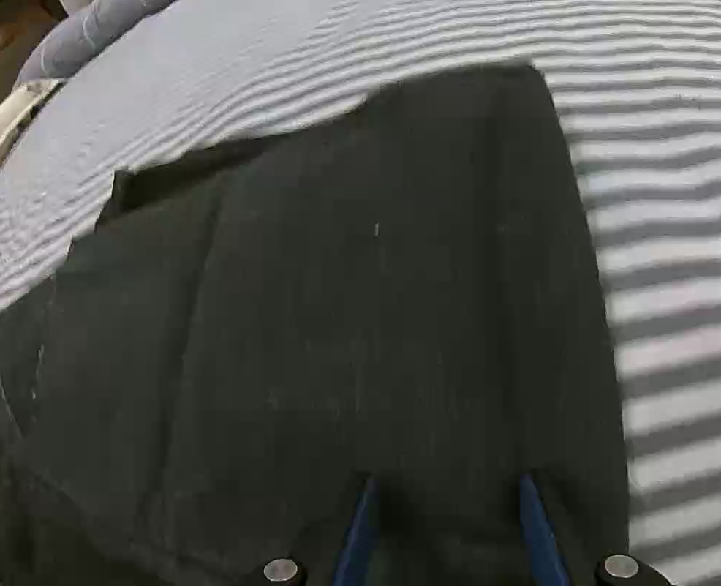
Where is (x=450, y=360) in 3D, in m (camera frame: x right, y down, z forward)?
(0.027, 0.020, 0.133)

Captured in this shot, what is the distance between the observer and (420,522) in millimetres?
113

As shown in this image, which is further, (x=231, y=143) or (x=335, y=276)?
(x=231, y=143)

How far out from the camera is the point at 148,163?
0.299 meters

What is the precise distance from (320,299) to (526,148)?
3.93 inches

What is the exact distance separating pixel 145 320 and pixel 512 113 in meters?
0.190

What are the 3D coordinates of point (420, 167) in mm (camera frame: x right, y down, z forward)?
(22, -51, 176)

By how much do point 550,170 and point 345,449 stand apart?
125 millimetres

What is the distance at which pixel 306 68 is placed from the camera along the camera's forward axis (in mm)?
281

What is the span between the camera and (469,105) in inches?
7.36

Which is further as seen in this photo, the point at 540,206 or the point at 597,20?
the point at 597,20

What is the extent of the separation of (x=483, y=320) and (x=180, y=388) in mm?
121

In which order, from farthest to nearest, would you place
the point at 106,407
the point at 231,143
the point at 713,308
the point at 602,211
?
the point at 231,143 → the point at 106,407 → the point at 602,211 → the point at 713,308

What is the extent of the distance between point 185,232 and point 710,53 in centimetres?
30.3

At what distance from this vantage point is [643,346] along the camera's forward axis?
11.4cm

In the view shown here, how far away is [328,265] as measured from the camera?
0.167 m

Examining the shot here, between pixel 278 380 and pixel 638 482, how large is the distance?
0.393 feet

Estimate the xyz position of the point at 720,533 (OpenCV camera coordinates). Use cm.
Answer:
(9.5, 6.2, 7.8)

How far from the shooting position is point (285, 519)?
130 mm

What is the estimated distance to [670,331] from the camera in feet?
0.370

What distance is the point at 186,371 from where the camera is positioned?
17.3cm

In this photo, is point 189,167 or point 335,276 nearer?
point 335,276

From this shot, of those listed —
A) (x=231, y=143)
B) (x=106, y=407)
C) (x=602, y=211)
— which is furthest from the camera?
(x=231, y=143)
